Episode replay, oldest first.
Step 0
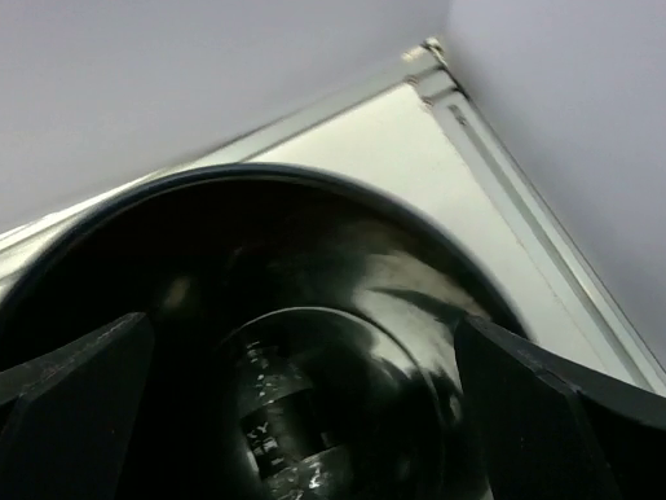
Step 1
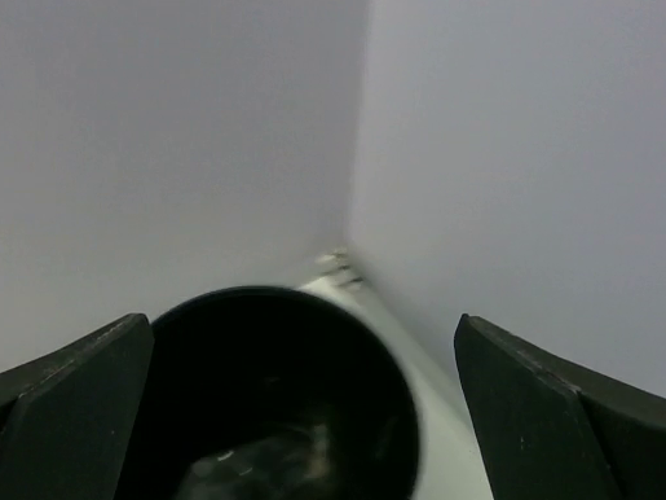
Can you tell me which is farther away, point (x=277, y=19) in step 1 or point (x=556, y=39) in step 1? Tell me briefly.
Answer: Looks like point (x=277, y=19) in step 1.
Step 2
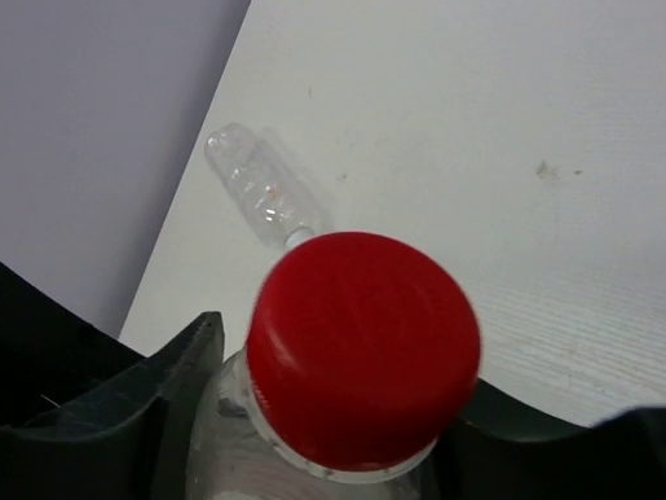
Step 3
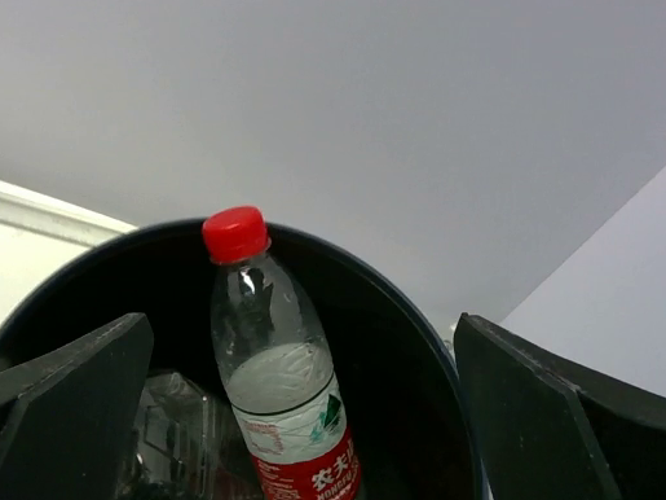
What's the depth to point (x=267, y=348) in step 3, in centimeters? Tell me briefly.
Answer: Somewhere near 26.0 centimeters.
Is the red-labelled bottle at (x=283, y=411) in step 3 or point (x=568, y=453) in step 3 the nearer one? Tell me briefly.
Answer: Pretty sure it's point (x=568, y=453) in step 3.
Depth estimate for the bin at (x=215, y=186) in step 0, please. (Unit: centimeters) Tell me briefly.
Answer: I'd say 21.8 centimeters.
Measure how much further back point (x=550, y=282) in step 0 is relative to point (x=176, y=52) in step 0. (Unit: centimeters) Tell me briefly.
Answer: Roughly 6.4 centimeters.
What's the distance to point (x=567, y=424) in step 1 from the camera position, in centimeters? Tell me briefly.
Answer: 8.6 centimeters.
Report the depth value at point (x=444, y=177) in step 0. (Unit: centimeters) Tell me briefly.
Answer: Roughly 49.5 centimeters from the viewpoint.
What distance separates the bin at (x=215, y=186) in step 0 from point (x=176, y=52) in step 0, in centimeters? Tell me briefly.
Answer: 22.8 centimeters or so.
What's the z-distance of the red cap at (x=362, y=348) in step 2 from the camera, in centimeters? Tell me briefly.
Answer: It's 7.4 centimeters away.
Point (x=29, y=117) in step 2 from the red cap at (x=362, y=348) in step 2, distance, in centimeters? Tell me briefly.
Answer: That's roughly 64.9 centimeters.
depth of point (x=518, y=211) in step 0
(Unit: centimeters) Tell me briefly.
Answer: Close to 48.5 centimeters.
